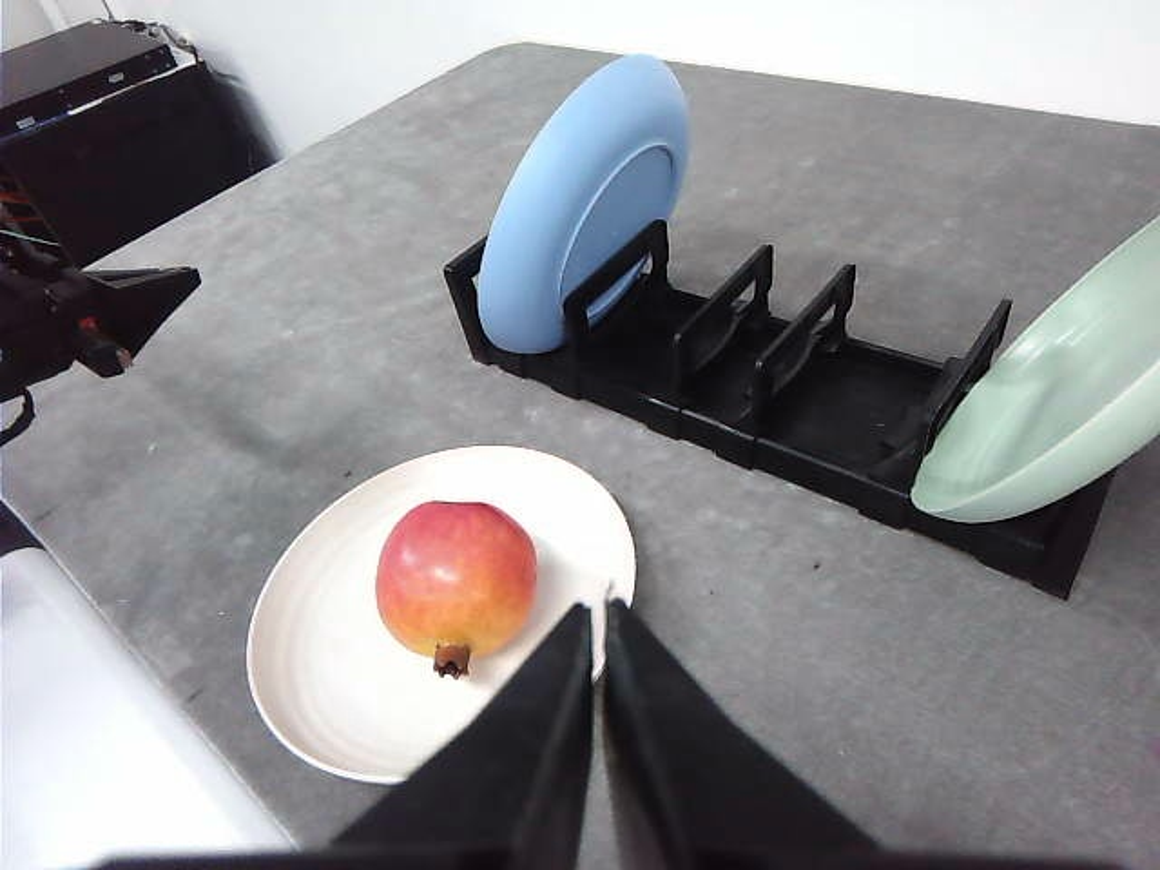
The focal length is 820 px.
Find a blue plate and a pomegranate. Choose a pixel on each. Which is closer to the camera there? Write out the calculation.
Blue plate: pixel (591, 202), depth ≈ 45.7 cm
Pomegranate: pixel (455, 580), depth ≈ 38.3 cm
Comparison: 38.3 < 45.7
Closer: pomegranate
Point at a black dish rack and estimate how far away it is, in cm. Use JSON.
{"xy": [780, 390], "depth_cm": 49.0}
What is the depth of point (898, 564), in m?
0.415
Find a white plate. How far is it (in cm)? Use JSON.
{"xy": [336, 678], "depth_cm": 41.4}
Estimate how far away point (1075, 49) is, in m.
0.673
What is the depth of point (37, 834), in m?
0.387
